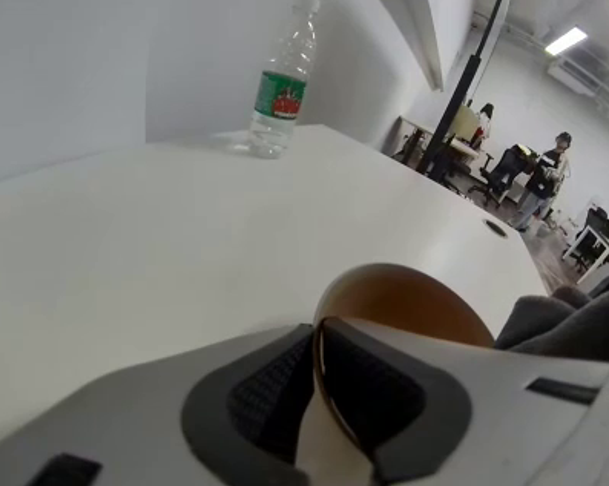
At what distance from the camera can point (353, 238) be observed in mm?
243

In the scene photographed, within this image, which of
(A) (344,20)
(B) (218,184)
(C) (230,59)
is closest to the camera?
(B) (218,184)

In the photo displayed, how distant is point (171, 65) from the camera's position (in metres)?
0.337

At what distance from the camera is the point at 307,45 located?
0.751 feet

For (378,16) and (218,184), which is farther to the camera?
(378,16)

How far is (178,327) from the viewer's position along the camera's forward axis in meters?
0.128

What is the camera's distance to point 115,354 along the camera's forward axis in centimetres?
10.3

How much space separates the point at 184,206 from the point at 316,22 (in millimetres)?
772

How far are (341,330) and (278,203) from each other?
17.3cm

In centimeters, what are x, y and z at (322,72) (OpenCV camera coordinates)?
(7.3, -65.3, 74.2)

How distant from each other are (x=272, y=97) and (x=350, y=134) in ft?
4.082

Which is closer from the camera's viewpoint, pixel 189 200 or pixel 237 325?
pixel 237 325

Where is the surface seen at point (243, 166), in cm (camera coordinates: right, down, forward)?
(-8.2, -10.1, 28.7)

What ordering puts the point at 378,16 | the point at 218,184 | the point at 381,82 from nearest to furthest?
1. the point at 218,184
2. the point at 378,16
3. the point at 381,82

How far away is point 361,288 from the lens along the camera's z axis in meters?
0.147

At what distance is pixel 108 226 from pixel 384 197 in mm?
349

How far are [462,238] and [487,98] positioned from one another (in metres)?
4.790

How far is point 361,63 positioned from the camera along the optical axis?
36.14 inches

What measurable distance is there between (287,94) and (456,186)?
11.791ft

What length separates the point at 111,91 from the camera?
17.9cm

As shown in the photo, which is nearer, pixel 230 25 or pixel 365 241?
pixel 365 241

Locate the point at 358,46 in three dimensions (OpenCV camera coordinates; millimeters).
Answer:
(249, -881, 806)

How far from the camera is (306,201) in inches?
10.55
